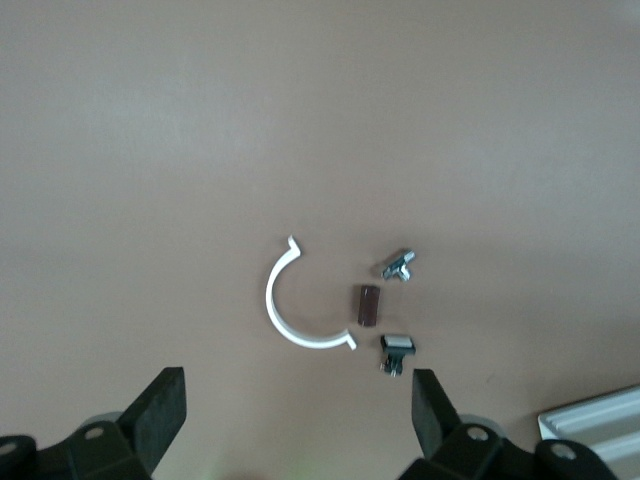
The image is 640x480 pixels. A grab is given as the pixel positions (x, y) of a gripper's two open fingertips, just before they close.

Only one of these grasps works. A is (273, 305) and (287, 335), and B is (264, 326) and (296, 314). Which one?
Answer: B

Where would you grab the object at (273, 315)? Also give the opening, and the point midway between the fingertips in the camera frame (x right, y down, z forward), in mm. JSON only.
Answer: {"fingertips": [[269, 324], [287, 314]], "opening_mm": 31, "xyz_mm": [-70, 118, 607]}

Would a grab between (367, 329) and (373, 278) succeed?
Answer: Yes

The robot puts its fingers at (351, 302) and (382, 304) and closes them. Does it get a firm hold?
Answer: Yes

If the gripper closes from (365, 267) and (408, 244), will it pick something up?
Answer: No

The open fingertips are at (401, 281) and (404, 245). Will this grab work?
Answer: Yes

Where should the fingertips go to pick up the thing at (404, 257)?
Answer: [[395, 288], [398, 239]]

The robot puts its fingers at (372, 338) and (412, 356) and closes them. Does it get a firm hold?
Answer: Yes

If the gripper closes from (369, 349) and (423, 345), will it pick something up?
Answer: Yes

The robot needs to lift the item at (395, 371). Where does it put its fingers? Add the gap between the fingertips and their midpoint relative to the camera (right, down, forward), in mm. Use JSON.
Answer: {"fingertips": [[373, 350], [419, 346]], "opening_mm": 75, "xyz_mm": [118, 167, 623]}

